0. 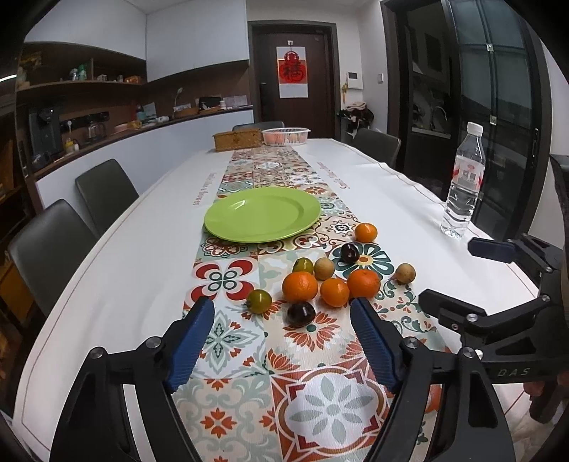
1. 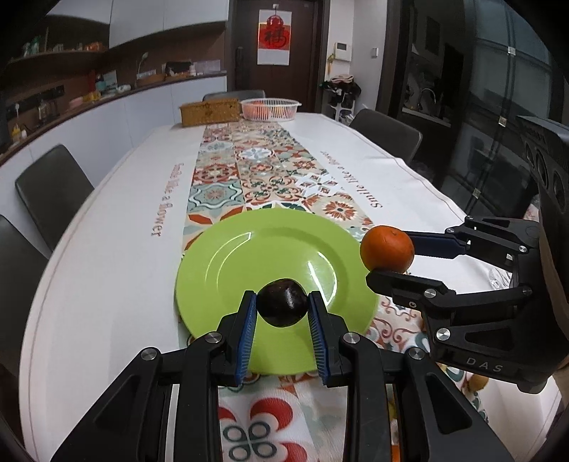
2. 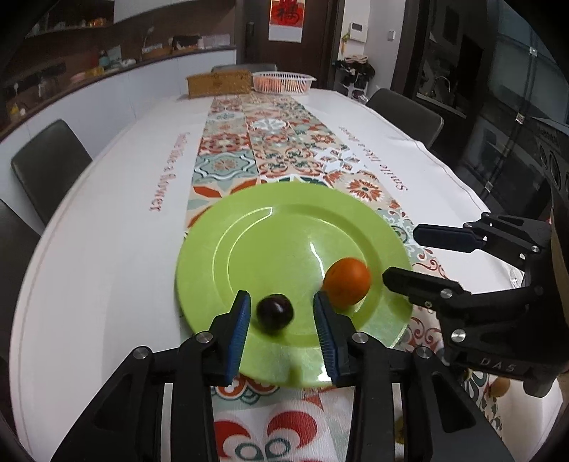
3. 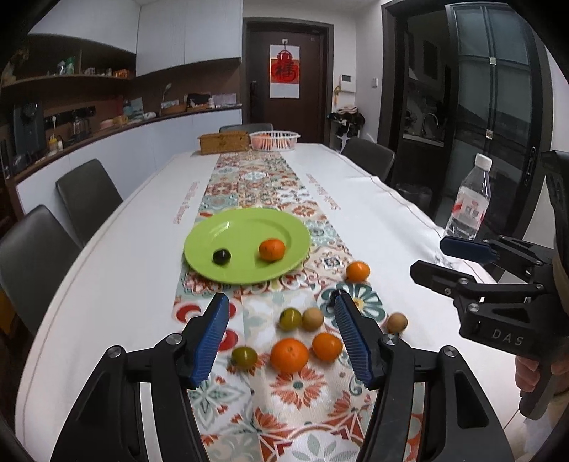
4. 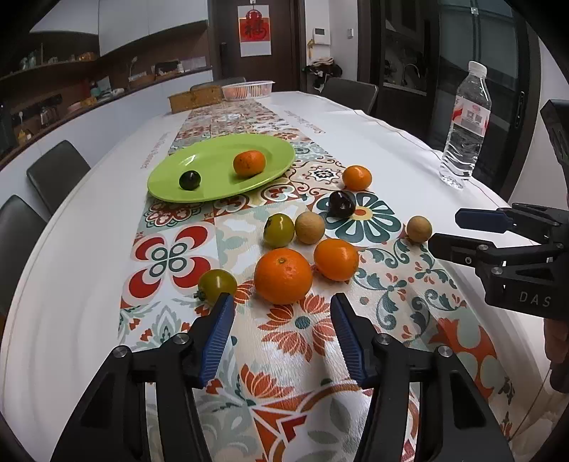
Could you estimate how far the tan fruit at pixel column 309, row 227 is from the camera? 179 mm
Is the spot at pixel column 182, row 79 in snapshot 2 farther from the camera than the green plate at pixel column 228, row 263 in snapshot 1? Yes
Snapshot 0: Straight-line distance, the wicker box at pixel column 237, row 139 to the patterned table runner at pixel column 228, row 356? 1088 mm
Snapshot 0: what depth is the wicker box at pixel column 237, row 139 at 1047 mm
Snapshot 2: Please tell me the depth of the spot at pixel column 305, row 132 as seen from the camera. 431 mm
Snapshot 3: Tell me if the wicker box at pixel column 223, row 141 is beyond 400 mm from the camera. Yes
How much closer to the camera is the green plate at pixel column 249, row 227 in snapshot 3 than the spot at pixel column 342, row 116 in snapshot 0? 1601 mm
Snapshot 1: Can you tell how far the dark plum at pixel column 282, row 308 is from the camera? 107 mm
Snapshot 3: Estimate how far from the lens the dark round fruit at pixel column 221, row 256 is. 324 mm
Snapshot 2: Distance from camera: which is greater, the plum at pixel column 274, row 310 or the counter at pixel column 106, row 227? The counter
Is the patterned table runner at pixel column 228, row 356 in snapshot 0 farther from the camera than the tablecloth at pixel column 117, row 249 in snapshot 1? No
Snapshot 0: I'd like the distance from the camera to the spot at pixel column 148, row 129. 1413 mm
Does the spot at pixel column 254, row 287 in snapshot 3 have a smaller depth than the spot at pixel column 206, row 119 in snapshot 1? Yes
